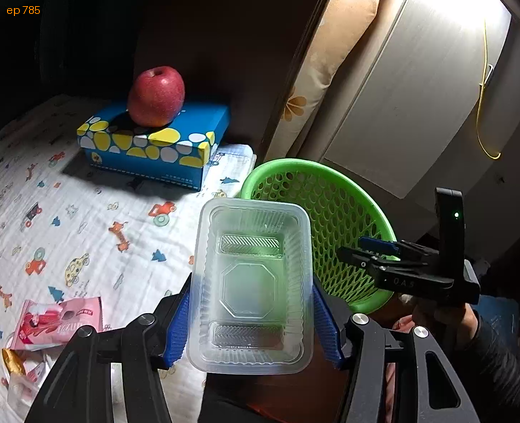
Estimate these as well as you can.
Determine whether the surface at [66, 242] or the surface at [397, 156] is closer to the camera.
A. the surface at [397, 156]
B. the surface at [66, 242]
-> B
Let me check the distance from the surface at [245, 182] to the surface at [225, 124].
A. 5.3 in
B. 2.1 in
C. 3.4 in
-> A
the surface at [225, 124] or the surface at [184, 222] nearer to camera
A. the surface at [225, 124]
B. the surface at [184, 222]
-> B
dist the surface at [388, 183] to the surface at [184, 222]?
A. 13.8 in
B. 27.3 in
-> B
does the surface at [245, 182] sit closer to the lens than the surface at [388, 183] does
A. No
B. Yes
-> B
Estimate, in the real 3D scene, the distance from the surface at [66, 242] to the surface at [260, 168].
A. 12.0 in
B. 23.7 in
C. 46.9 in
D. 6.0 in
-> A
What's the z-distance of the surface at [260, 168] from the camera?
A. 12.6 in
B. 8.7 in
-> A
